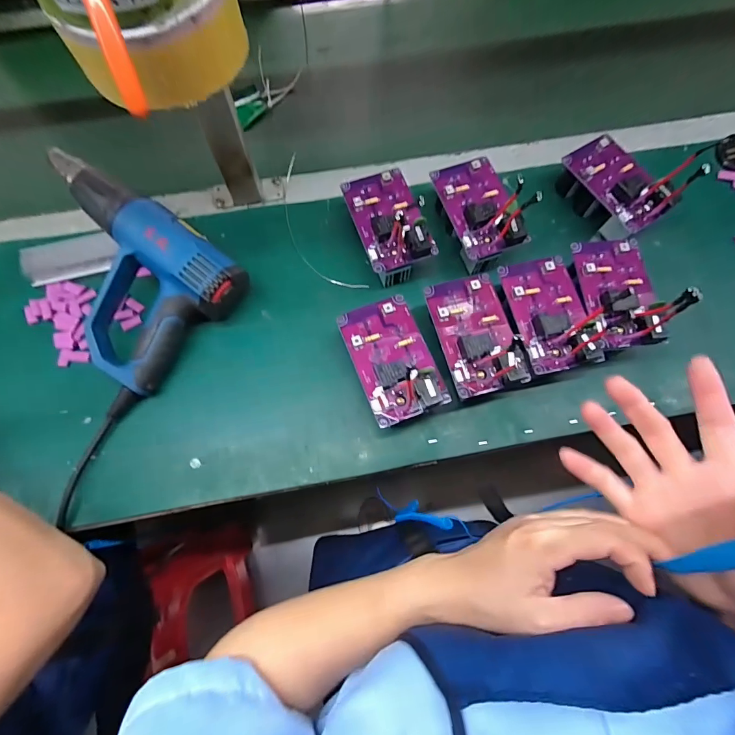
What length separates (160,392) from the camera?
1.544 ft

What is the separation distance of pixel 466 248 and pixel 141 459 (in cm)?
46.1

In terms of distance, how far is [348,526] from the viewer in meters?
1.194

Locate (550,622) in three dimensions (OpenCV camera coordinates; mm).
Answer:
(96, 134, 202)

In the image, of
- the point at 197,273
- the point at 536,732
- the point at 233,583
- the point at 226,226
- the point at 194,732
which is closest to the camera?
the point at 536,732

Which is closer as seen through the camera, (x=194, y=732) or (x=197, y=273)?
(x=194, y=732)

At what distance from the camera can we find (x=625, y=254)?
468 mm

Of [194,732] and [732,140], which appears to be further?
[732,140]

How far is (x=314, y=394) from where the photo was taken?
1.580 ft

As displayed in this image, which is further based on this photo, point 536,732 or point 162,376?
point 162,376

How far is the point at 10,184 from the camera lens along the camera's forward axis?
1595mm

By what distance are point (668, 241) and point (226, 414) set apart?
0.641m

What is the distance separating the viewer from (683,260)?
538 millimetres

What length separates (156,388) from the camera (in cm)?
46.2

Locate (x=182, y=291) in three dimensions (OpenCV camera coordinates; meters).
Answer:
(-0.214, -0.088, 0.448)

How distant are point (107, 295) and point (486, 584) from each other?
0.488 metres

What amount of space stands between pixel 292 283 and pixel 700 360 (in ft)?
1.437

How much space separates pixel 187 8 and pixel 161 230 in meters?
0.239

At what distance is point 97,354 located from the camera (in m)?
0.452

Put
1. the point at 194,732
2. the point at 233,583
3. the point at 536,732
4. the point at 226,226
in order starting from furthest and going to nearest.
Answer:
the point at 233,583 → the point at 226,226 → the point at 194,732 → the point at 536,732

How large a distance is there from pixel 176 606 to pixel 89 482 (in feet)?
1.421

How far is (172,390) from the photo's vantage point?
1.562 ft

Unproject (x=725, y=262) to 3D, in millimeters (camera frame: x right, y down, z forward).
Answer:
(496, -145, 536)
